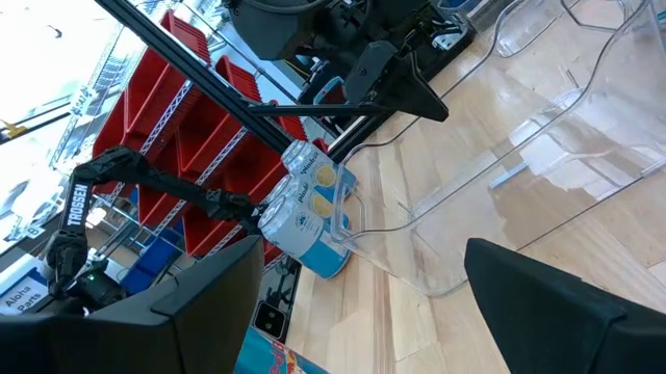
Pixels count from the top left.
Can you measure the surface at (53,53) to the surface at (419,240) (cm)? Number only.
445.7

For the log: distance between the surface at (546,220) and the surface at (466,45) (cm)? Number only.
49.2

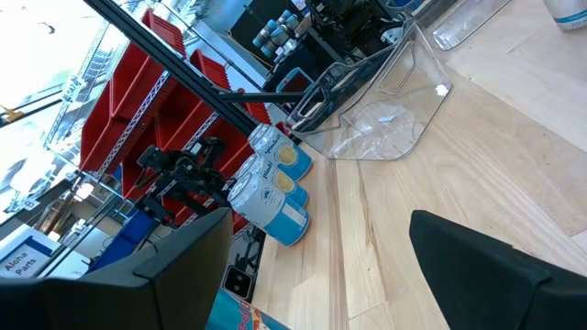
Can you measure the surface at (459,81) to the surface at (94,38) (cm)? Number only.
402.5

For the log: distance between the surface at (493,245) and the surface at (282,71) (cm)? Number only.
345.7

